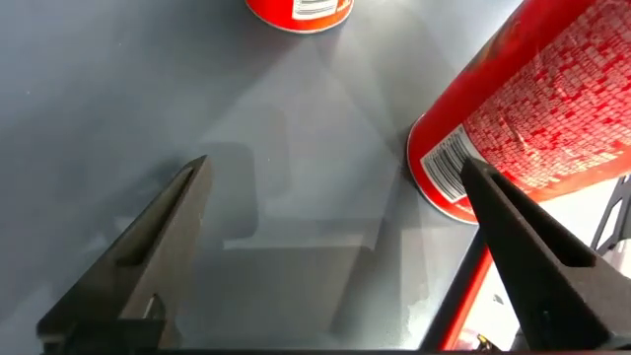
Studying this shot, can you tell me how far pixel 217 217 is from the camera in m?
0.142

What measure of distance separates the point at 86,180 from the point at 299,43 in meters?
0.126

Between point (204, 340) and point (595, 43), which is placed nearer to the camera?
point (595, 43)

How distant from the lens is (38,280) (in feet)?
0.410

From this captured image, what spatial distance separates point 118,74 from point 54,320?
13.6 cm

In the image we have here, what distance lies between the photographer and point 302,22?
0.569ft

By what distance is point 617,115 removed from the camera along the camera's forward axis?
0.255 ft

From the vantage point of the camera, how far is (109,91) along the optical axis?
0.157 m

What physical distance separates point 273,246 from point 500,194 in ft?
0.293

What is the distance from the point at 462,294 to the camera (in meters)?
0.147

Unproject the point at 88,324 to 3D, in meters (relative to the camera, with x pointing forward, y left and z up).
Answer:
(0.062, 0.044, -0.027)

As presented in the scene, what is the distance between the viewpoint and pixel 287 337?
0.129 meters

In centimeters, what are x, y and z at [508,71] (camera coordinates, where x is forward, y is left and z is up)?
(9.5, -5.8, 3.4)

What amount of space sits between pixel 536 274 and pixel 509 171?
41 millimetres

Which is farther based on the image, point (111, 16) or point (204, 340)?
point (111, 16)

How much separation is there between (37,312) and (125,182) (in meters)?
0.057

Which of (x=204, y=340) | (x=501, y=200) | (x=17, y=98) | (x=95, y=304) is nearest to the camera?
(x=95, y=304)

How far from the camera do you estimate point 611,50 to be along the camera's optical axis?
71 mm

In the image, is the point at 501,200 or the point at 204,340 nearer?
the point at 501,200

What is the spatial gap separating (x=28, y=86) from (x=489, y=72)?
7.83 inches

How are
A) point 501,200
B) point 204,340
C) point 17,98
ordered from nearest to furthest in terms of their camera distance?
point 501,200
point 204,340
point 17,98

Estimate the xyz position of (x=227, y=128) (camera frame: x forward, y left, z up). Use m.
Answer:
(0.158, 0.043, 0.027)

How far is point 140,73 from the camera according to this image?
0.163 m
